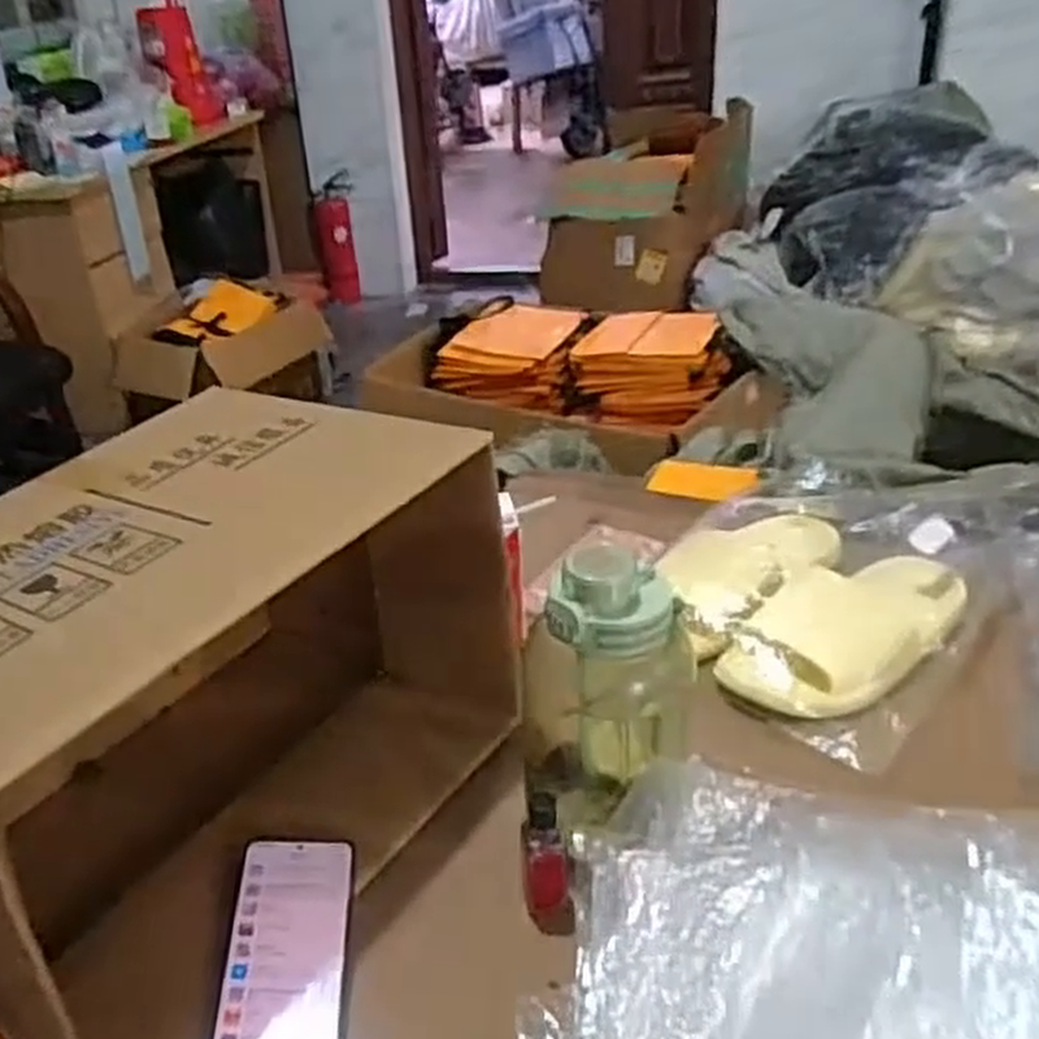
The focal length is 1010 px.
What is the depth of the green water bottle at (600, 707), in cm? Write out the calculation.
Endpoints: (594, 532), (588, 830)
Actual size ≈ 19.4 cm
Size in the image = √((594 - 588)² + (830 - 532)²) = 298 px
Depth = focal length · actual size / size in the image = 1010 · 19.4 / 298 = 65.8 cm
